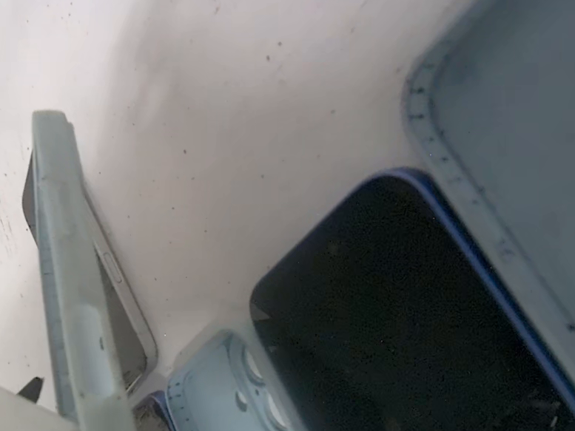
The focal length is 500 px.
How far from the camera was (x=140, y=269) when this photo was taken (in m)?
0.231

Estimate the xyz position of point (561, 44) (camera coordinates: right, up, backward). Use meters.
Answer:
(0.048, 0.028, -0.116)

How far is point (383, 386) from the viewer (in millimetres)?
141

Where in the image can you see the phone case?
(75, 279)

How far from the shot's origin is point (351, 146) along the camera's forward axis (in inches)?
5.86

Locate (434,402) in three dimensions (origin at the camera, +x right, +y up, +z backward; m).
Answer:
(0.034, -0.044, -0.132)

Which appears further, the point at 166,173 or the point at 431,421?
the point at 166,173

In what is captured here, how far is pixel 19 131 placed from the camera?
1.053ft

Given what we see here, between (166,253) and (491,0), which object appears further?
(166,253)

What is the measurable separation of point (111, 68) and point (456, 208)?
0.553 ft

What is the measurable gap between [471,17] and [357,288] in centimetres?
6.2

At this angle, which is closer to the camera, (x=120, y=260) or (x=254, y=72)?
(x=254, y=72)

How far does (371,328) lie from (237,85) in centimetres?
8.6

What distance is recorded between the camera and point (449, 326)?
0.128 meters

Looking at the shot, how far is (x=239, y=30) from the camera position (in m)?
0.171

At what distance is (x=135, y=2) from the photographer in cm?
20.9

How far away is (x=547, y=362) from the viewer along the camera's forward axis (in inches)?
4.47

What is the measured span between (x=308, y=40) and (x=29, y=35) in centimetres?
21.5
